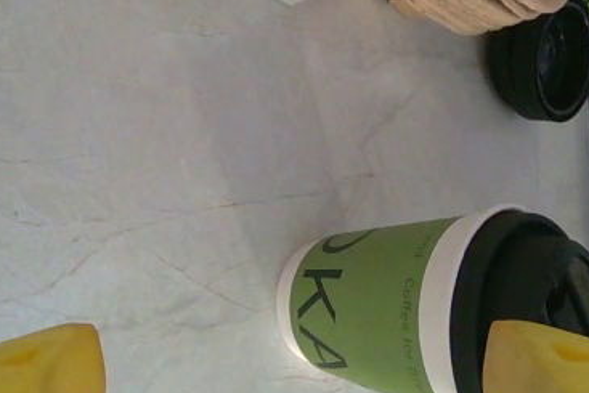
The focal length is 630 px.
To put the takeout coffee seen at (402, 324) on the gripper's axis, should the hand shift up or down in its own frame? Shift down.
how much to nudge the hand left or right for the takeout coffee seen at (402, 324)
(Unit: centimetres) Something like 4 centimetres to the right.
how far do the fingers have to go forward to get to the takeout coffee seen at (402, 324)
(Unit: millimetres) Still 106 millimetres.
